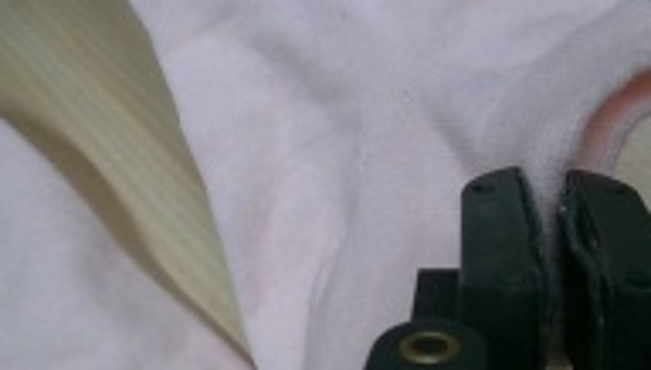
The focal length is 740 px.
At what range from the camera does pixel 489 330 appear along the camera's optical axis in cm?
7.7

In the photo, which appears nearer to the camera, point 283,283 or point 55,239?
point 283,283

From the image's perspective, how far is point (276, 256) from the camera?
14.0 cm

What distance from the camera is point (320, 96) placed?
149 mm

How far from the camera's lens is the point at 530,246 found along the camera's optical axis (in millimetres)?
84

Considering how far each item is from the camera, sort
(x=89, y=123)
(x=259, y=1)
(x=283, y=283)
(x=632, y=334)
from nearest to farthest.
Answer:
(x=632, y=334), (x=283, y=283), (x=259, y=1), (x=89, y=123)

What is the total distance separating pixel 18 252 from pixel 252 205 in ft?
0.197

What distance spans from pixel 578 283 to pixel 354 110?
68 millimetres

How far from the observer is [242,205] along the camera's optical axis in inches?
5.73

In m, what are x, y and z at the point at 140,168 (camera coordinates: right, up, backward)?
(-0.043, 0.004, -0.189)

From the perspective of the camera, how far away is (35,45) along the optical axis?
21.6cm

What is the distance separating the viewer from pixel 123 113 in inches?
7.76

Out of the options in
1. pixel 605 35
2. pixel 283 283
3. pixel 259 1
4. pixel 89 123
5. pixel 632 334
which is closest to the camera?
pixel 632 334

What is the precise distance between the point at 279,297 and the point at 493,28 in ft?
0.205

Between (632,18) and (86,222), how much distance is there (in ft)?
0.396

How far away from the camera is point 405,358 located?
0.070 metres

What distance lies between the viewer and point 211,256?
0.172 meters

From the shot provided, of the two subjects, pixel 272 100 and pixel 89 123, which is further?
pixel 89 123

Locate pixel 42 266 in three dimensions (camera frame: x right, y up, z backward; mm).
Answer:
(-58, -17, -170)

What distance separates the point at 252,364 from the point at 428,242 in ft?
0.191

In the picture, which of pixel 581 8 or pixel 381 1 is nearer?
pixel 581 8

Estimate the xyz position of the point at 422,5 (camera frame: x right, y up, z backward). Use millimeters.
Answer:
(19, 35, -144)
